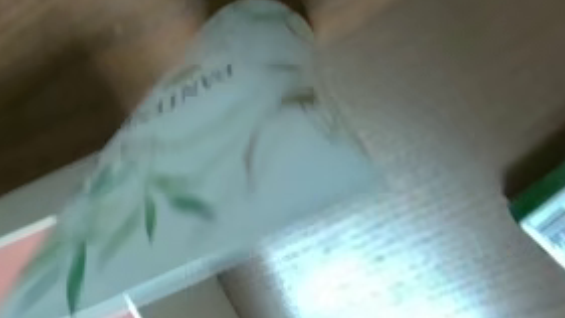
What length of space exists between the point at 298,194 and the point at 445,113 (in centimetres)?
21.3

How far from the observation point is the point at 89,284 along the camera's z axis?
10.8 centimetres

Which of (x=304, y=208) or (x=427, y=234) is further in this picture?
(x=427, y=234)

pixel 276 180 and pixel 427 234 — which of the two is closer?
pixel 276 180

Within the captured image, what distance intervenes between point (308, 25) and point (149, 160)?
6.68 inches

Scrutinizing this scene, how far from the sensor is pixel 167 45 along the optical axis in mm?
296

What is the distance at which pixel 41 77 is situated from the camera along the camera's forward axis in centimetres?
30.4

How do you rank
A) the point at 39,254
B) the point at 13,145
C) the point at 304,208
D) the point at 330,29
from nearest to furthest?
the point at 304,208
the point at 39,254
the point at 330,29
the point at 13,145

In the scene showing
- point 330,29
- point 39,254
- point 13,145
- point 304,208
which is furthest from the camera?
point 13,145

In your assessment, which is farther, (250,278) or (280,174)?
(250,278)

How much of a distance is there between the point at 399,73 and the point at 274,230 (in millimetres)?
209

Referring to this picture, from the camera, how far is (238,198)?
0.109 meters

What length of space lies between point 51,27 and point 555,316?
0.276 meters

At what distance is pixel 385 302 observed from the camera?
334mm

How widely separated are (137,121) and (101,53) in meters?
0.152

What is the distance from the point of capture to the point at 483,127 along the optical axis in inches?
11.95

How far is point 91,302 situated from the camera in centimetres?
10.3

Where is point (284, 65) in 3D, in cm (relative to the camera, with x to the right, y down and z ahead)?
(0.0, -2.1, 15.0)

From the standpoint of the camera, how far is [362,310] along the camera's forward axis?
337 mm

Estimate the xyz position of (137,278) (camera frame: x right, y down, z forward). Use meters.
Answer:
(-0.024, 0.020, 0.104)

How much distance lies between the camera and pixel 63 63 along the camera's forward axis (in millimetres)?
301

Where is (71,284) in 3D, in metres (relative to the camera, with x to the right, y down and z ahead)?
(-0.037, 0.022, 0.109)

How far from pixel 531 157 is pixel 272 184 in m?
0.228
